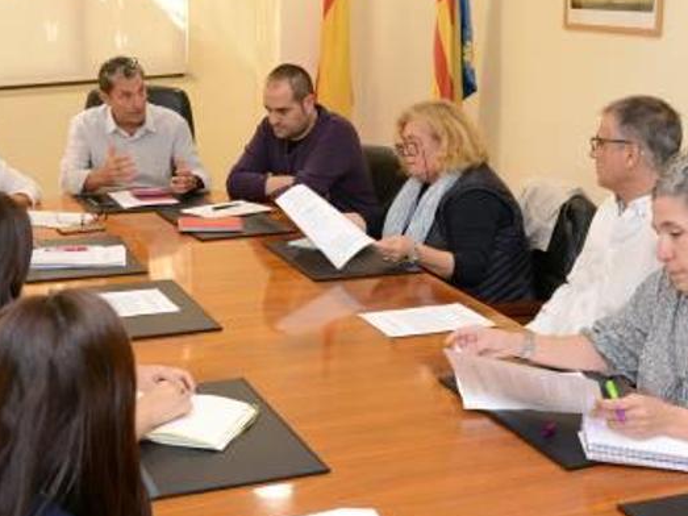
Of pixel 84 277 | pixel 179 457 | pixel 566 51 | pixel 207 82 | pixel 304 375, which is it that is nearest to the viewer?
pixel 179 457

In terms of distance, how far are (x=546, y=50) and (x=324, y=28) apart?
4.60 feet

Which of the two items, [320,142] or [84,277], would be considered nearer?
[84,277]

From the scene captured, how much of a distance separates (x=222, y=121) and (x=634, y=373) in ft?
13.3

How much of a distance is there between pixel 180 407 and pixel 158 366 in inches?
9.0

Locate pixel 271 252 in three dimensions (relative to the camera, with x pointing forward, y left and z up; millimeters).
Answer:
(3324, 222, 18)

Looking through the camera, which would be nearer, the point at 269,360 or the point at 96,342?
the point at 96,342

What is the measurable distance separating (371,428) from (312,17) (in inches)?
148

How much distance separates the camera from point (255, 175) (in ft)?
13.6

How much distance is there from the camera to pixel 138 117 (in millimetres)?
4375

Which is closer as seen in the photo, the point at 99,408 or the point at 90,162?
the point at 99,408

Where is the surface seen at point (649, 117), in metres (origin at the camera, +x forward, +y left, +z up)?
(2.77, -0.76, 0.35)

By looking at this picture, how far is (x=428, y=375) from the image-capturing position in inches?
89.4

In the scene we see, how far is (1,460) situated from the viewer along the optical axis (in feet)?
3.73

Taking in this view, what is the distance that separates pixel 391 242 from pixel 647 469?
1.41 metres

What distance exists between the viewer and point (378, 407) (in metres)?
2.09

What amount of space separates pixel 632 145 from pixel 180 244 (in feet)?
4.64

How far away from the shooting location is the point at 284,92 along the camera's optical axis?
4.04m

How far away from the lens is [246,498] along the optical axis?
1685mm

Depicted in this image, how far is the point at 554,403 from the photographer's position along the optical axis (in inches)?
78.7

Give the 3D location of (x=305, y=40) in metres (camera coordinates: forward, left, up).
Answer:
(5.44, 0.19, 1.09)

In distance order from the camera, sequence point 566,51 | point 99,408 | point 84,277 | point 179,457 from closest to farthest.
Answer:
point 99,408
point 179,457
point 84,277
point 566,51

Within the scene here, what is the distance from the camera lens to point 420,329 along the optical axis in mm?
2584
